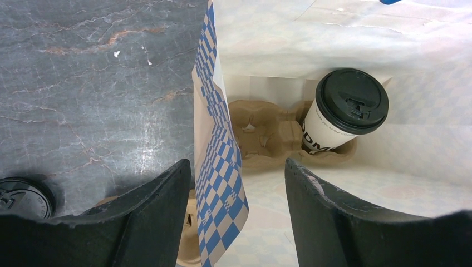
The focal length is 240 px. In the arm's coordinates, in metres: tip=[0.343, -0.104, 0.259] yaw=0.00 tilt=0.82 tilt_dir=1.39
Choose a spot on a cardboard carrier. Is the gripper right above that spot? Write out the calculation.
Cardboard carrier: pixel (261, 131)
Going straight down, the gripper lands at: (209, 134)
Gap right in the picture: about 0.085 m
Gap up in the picture: about 0.003 m
Picture right, in the arm's axes = (cos(yaw), sin(yaw)) = (cos(0.00), sin(0.00)) = (1.000, 0.000)
Picture up, in the arm's axes = (-sin(yaw), cos(yaw)) = (0.000, 1.000)
Move = gap right * picture right + gap up * picture up = 0.085 * (1.000, 0.000) + 0.003 * (0.000, 1.000) = (0.085, 0.003) m
New position = tip + move = (0.343, -0.104) + (0.085, 0.003) = (0.428, -0.101) m
Length of the move = sqrt(0.085^2 + 0.003^2) = 0.085 m
Lined up (within 0.02 m)? 0.085 >= 0.02, so no
